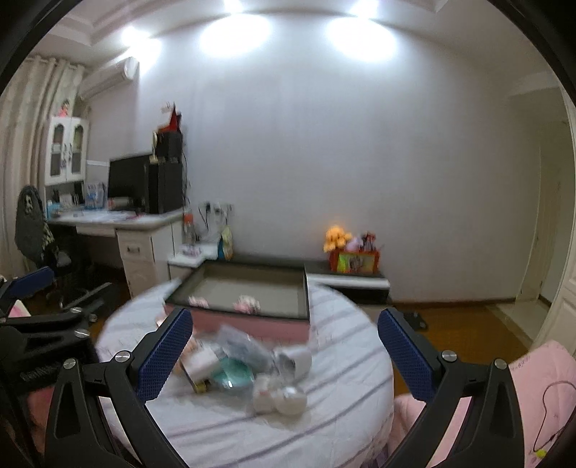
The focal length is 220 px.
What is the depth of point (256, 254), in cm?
166.4
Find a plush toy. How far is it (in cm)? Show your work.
Pixel: (337, 239)
Edges: (324, 251), (343, 230)
Apparent span = sqrt((343 - 324)**2 + (251 - 230)**2) = 28 px
True span ~ 19.0 cm
Depth = focal length * true span / apparent span = 220 * 19.0 / 28 = 149.3 cm
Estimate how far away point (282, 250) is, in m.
1.643
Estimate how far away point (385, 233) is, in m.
1.548
